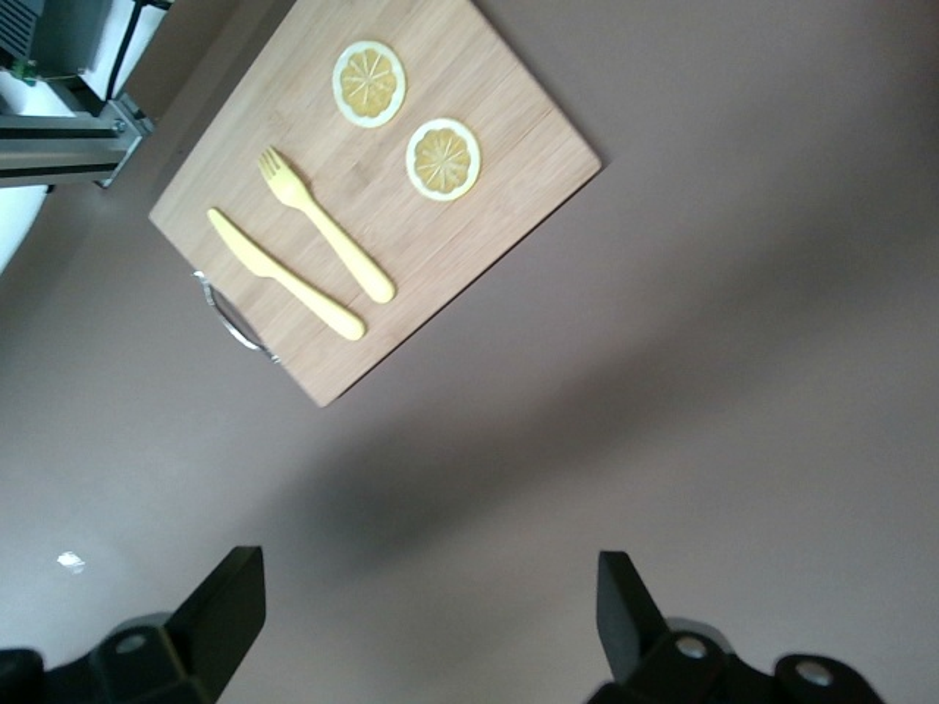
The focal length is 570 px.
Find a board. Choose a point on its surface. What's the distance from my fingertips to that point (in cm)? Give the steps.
Where the fingertips would meet: at (435, 561), depth ≈ 16.4 cm
Board: at (374, 191), depth ≈ 45.6 cm
Ahead = object depth - fingertip depth = 45.6 - 16.4 = 29.2 cm
Right of the fingertips ≈ -6.8 cm
Down from the fingertips ≈ -19.1 cm
Straight-line distance = sqrt(ahead^2 + right^2 + down^2) = sqrt(29.2^2 + (-6.8)^2 + (-19.1)^2) = 35.5 cm
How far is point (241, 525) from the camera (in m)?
0.644
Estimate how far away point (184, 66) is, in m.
0.470
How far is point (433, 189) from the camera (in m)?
0.441
